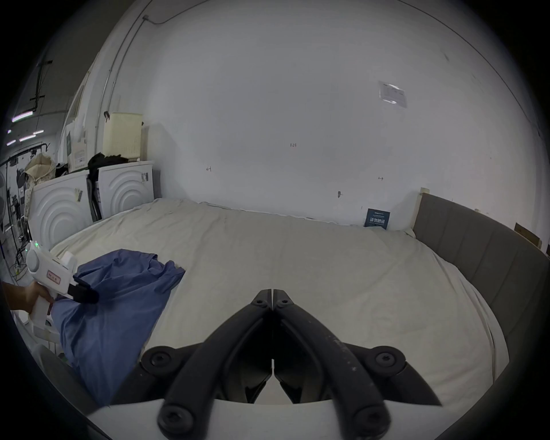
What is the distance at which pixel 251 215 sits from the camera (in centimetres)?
93.5

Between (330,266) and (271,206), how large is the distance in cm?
64.2

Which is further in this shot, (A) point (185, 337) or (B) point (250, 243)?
(B) point (250, 243)

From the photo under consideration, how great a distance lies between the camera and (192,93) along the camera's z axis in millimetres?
878

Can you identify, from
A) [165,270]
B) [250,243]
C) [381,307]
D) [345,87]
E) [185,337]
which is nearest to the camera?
[185,337]

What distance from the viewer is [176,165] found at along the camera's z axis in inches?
43.01

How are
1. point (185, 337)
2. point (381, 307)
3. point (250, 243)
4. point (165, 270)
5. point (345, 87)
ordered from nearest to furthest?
point (185, 337) → point (381, 307) → point (165, 270) → point (250, 243) → point (345, 87)

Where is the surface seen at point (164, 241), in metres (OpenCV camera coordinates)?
(-0.438, 0.083, 0.549)

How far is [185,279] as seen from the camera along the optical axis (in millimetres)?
385

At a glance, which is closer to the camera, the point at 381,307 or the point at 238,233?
the point at 381,307

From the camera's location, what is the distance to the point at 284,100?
835 millimetres

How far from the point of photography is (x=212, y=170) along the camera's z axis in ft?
3.388

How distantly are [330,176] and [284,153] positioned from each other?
320 millimetres

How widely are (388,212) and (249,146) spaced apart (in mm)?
987

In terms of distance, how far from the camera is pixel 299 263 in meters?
0.515

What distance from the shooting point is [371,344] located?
0.235m

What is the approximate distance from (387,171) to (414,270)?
2.088 ft

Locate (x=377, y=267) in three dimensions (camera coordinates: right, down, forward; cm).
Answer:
(37.2, 17.0, 50.3)

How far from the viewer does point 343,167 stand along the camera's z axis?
0.924m

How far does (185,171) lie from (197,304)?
1.084 meters

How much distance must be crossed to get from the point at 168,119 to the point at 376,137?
1.549m

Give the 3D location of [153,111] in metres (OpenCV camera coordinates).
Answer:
(-1.090, -0.978, 0.959)

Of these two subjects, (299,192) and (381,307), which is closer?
(381,307)
